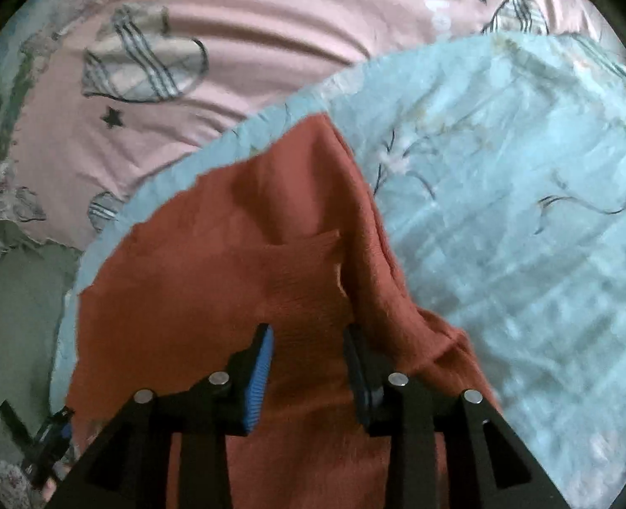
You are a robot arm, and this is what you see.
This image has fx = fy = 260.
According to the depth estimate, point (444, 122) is 0.172 meters from the camera.
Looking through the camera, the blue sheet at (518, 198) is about 0.123 meters away.
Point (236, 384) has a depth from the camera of 0.077 meters.
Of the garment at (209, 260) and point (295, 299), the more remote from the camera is the garment at (209, 260).
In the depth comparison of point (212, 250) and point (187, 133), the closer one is point (212, 250).
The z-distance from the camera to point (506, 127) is 0.144 meters.
